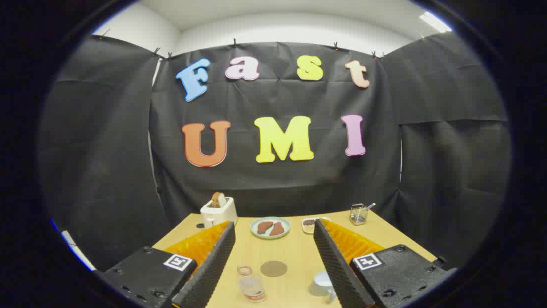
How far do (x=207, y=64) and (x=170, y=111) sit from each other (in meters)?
0.46

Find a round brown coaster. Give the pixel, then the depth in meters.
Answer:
(273, 268), 0.444 meters

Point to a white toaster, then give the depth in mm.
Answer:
(218,211), 660 mm

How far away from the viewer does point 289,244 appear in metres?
0.61

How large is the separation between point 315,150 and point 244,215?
0.65 meters

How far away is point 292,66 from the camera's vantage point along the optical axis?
971 millimetres

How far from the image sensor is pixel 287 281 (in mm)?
366

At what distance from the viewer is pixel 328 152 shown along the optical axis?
975 millimetres

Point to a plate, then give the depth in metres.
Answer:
(270, 227), 0.751 metres

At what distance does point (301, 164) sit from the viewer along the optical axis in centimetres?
96.9

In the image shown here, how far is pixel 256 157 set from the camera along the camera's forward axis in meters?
0.96

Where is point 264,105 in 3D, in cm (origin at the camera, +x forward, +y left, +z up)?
(97.4, 5.7, 34.8)

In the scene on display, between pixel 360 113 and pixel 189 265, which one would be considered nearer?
pixel 189 265

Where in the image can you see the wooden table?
[294,301]

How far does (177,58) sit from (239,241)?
1.51 m

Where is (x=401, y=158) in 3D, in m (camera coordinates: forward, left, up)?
(0.960, -0.972, -0.025)

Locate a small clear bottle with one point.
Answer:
[250,283]

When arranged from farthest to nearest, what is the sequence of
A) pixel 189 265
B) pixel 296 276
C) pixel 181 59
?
pixel 181 59 → pixel 296 276 → pixel 189 265

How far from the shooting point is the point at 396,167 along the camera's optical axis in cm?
96.1

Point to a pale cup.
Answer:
(321,283)

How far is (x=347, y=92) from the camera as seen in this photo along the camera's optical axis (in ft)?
3.23

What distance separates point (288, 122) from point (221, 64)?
0.69 meters

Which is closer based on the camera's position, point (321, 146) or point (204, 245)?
point (204, 245)
